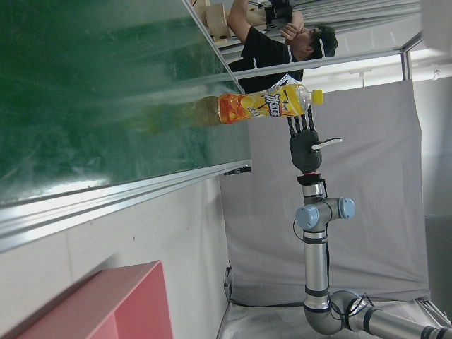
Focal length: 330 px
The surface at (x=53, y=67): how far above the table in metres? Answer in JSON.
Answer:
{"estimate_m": 0.000}
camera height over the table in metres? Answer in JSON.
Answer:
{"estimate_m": 0.118}
